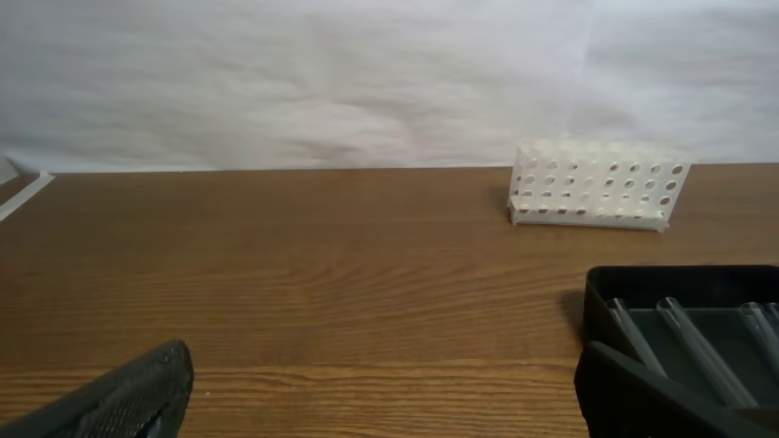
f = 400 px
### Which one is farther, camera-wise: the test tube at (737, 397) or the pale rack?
The pale rack

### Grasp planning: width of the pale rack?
98 mm

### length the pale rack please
190 mm

